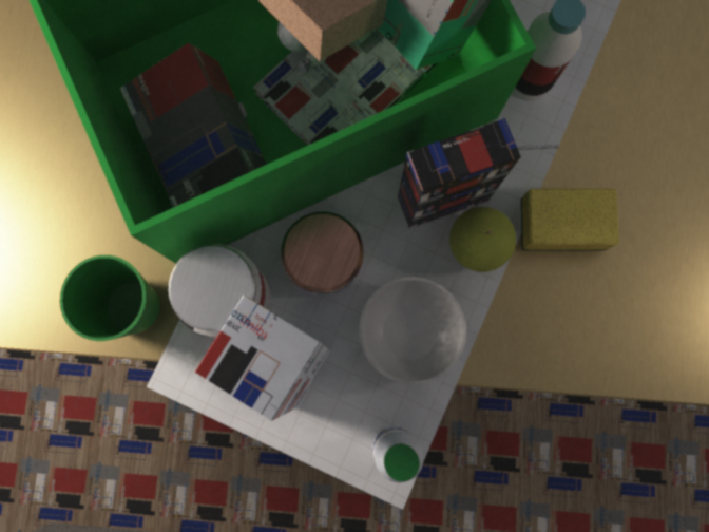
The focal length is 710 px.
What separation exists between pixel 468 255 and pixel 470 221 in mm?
35

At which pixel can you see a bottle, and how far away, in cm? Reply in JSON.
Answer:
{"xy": [552, 49], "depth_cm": 67.4}

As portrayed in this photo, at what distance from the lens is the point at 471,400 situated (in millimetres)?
1526

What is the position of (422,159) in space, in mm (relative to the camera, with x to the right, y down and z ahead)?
(59, -91, 614)

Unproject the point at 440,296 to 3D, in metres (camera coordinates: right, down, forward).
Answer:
(0.088, 0.031, 0.731)

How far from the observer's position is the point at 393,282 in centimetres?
71.9

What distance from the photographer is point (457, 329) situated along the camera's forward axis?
72.6cm

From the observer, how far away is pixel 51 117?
31.00 inches

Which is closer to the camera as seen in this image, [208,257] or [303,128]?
[208,257]

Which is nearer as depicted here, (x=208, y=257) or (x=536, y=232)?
(x=208, y=257)

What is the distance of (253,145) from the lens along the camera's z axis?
0.736 meters

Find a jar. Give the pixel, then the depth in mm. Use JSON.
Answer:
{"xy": [214, 286], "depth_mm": 651}

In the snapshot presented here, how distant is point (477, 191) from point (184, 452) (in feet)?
3.470

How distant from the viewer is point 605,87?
2.592ft

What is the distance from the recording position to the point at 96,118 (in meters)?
0.642

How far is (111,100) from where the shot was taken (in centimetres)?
77.2

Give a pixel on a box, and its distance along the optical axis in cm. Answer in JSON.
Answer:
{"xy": [191, 125], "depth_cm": 70.0}

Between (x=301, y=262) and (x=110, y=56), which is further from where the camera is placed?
(x=110, y=56)

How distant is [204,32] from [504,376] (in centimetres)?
50.1

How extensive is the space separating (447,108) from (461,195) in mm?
85
